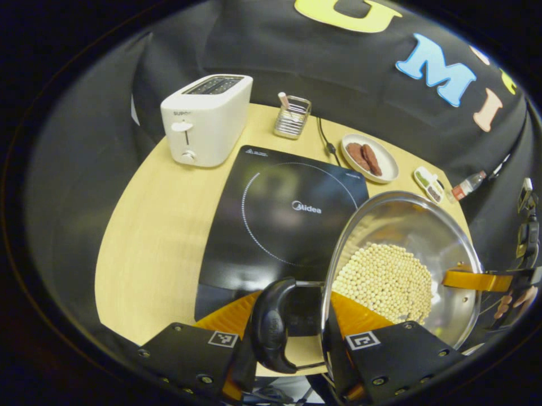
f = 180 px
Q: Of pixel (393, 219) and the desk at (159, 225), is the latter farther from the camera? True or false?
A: true
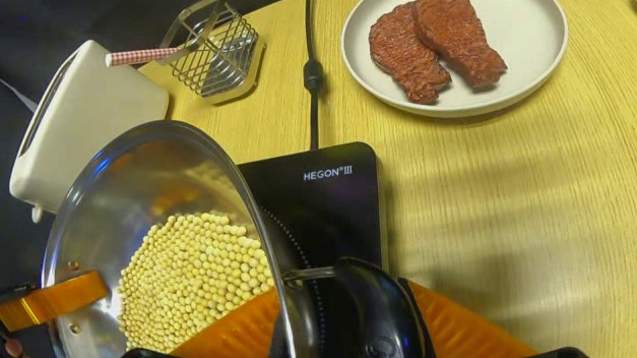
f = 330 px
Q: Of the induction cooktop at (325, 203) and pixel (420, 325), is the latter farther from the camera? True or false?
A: false
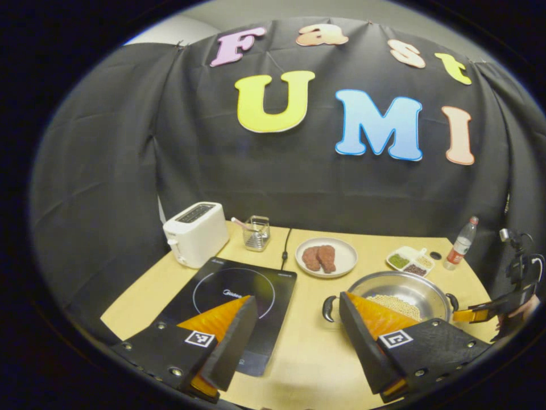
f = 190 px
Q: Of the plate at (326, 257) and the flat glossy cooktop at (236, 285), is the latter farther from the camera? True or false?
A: false
